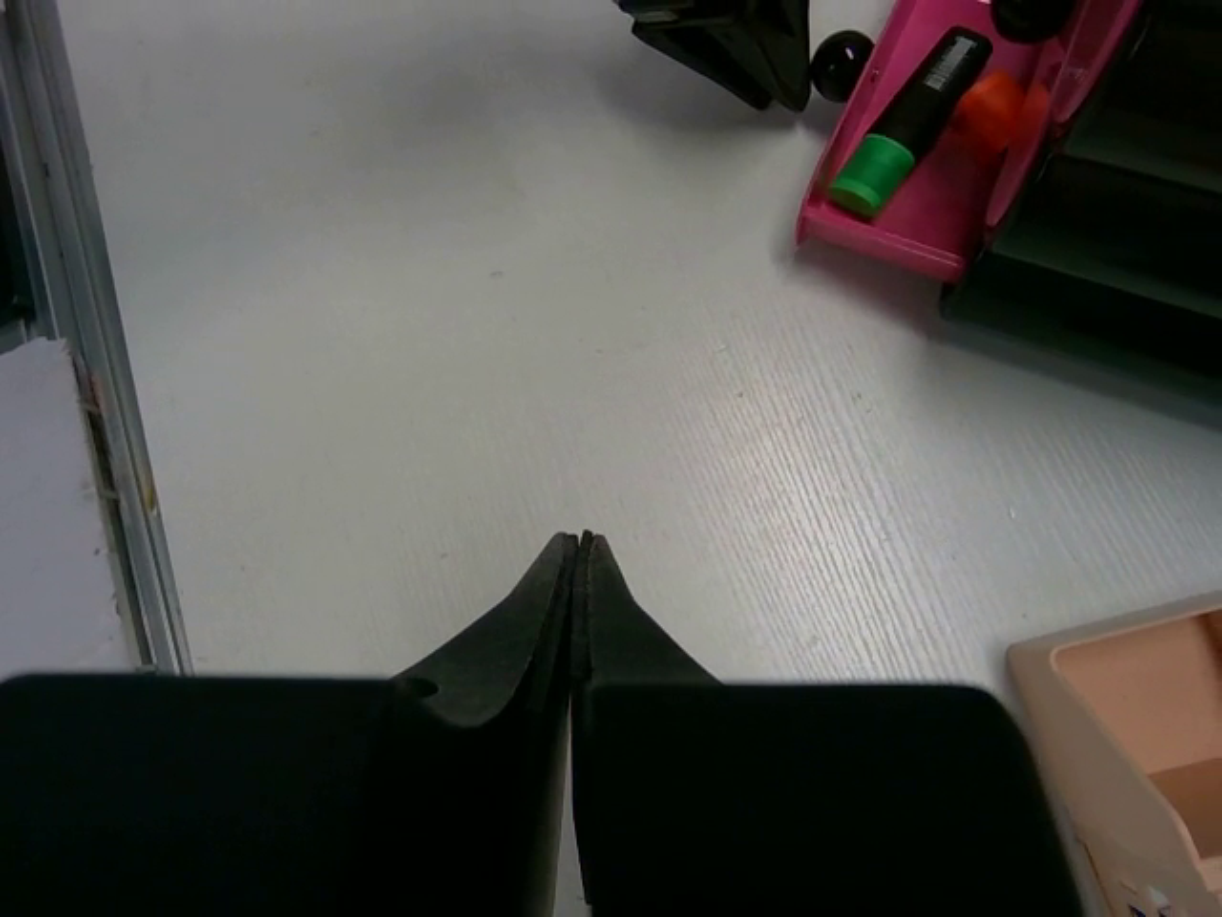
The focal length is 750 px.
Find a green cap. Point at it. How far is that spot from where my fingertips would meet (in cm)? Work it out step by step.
Where the fingertips would meet: pixel (579, 553), depth: about 14.9 cm
Green cap: pixel (875, 170), depth: about 33.7 cm
Ahead = object depth - fingertip depth = 33.7 - 14.9 = 18.8 cm
Right of the fingertips: about 12.6 cm
Down from the fingertips: about -15.2 cm
Distance = sqrt(ahead^2 + right^2 + down^2) = sqrt(18.8^2 + 12.6^2 + (-15.2)^2) = 27.3 cm
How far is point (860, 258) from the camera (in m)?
0.361
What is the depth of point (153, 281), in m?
0.410
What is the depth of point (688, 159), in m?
0.385
